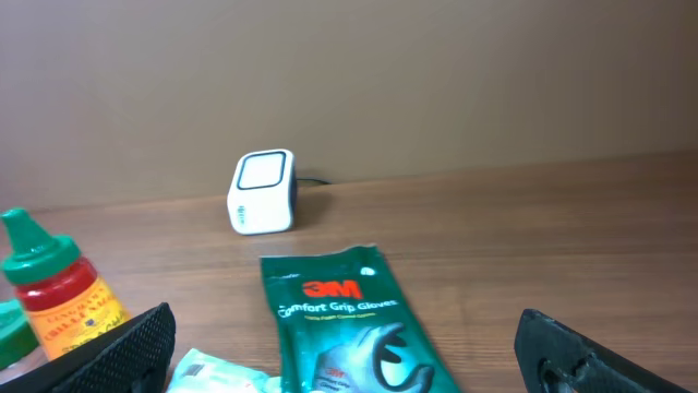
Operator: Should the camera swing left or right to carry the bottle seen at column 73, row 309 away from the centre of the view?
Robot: right
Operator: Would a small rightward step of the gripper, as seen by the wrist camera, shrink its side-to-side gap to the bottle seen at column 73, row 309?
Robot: no
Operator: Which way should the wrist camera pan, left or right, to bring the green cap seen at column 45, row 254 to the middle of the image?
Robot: left
